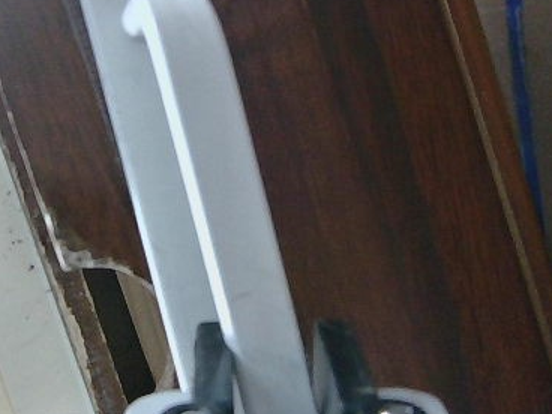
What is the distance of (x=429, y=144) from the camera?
0.992 feet

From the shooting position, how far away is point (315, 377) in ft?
0.48

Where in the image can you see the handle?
(182, 167)

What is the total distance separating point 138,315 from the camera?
0.26m

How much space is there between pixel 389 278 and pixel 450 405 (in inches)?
2.46

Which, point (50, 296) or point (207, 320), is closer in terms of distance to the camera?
point (207, 320)

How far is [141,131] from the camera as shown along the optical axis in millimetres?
160

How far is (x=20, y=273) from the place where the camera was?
10.06 inches

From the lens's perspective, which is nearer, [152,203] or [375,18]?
[152,203]

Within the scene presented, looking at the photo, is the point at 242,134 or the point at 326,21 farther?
the point at 326,21

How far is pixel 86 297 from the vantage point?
0.26 m

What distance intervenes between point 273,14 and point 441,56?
76 millimetres

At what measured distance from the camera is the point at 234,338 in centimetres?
14.0

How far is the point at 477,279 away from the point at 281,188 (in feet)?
0.32

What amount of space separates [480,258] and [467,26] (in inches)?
3.95

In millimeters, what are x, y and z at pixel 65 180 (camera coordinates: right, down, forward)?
(-77, -10, 254)

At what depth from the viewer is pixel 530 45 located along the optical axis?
28.8cm

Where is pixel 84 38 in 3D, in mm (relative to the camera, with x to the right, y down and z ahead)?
(-71, -62, 254)
